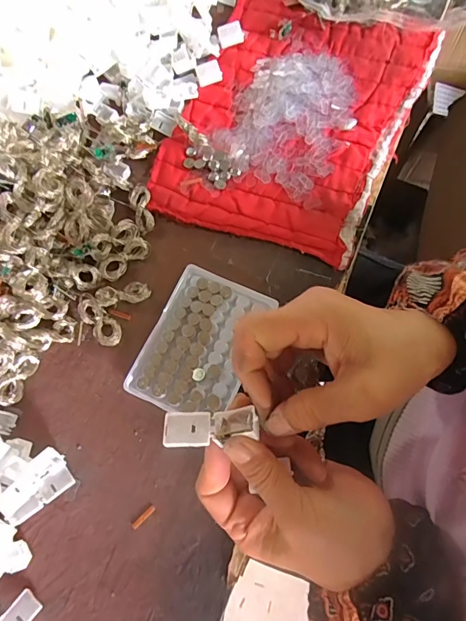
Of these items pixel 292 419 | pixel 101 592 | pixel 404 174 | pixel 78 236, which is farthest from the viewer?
pixel 404 174

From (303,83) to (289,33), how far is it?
3.03 inches

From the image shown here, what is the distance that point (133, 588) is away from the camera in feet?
1.067

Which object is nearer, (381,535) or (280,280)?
(381,535)

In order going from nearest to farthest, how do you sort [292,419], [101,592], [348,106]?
[292,419], [101,592], [348,106]

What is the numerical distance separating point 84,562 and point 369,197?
0.410 meters

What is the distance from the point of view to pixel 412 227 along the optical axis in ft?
2.780

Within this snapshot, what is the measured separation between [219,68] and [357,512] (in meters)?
0.439

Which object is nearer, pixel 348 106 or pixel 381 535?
pixel 381 535

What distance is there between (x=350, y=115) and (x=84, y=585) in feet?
1.620

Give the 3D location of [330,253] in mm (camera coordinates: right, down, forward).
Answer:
(92, -54, 390)

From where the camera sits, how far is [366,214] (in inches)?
15.88

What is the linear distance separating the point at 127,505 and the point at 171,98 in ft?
1.312

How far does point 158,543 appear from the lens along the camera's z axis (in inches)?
13.16

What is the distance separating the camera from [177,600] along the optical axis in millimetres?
323

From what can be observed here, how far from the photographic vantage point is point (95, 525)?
33.9 centimetres

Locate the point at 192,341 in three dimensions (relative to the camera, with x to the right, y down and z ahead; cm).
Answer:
(-3.7, 2.8, 37.0)

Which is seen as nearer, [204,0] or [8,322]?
[8,322]

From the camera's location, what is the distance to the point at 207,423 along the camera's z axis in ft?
0.810

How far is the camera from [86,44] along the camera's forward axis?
436 millimetres

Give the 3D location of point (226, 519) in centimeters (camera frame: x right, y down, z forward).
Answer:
(-0.4, 12.8, 25.3)

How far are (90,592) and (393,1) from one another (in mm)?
651

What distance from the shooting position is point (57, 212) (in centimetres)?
35.9
